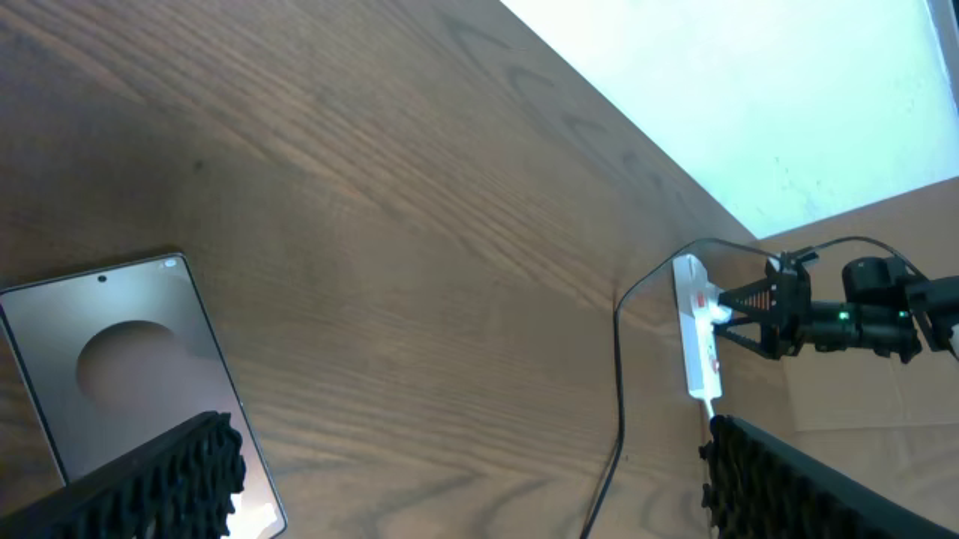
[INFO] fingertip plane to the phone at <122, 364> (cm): 12
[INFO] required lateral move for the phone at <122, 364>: left
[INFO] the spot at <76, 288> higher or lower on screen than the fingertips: higher
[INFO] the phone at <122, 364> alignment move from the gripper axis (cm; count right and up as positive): [-18, -7]
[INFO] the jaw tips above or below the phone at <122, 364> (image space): below
